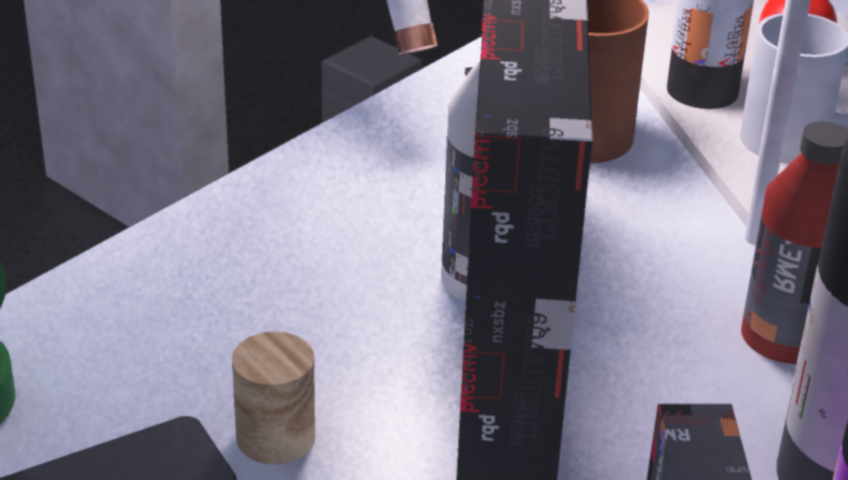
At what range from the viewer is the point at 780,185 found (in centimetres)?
105.6

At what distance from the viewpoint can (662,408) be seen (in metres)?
0.81

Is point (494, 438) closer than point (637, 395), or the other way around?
point (494, 438)

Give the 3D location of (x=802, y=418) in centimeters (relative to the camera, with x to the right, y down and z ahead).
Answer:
(22.3, 10.5, 97.1)

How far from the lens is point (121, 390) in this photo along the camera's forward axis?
106.7 cm

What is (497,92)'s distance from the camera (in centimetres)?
82.2

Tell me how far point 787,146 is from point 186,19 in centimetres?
112.7

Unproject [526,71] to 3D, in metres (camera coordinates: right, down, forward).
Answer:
(0.052, -0.086, 0.840)

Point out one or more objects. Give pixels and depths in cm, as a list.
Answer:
- bottle (791, 245): 105.5 cm

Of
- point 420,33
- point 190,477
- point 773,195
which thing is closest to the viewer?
point 190,477

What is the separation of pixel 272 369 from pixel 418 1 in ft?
1.25

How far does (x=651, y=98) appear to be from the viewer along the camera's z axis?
1373 mm

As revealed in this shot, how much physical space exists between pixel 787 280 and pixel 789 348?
0.06 metres

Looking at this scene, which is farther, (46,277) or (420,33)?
(420,33)

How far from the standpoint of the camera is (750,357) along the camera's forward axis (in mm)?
1111

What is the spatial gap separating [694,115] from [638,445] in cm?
38.8

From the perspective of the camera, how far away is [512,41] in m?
0.86

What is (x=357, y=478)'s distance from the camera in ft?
3.31
